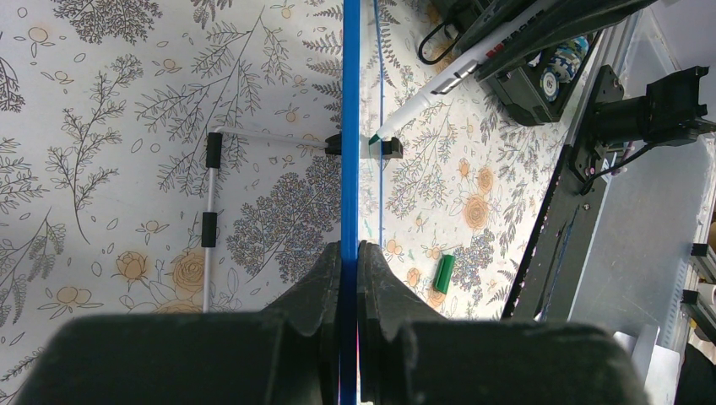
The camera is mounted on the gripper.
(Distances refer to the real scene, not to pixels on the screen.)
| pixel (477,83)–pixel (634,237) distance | 18 inches. |
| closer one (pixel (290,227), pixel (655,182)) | Pixel (290,227). |
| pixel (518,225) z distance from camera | 19 inches. |
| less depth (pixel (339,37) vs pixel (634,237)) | Pixel (339,37). |
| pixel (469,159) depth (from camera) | 17 inches. |
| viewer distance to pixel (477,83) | 17 inches. |
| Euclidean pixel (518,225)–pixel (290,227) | 12 inches. |
